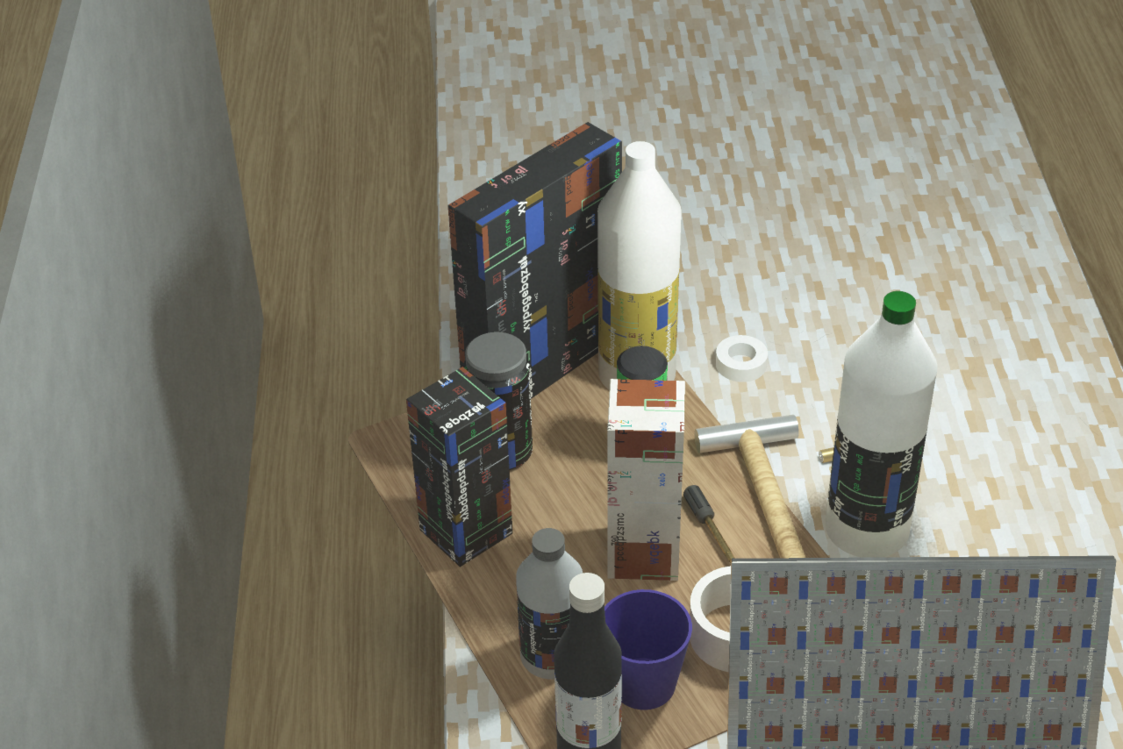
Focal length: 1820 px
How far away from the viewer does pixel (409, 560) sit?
Roughly 2.70m.

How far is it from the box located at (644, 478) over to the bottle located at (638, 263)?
Roughly 0.27m.

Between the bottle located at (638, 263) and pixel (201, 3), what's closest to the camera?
The bottle located at (638, 263).

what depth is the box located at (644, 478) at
Roughly 1.75m.

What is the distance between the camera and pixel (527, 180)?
Roughly 1.88m.

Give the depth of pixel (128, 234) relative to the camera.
Roughly 2.01m.

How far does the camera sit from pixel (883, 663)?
Roughly 1.64m.

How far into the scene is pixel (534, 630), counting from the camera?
Roughly 1.71m.

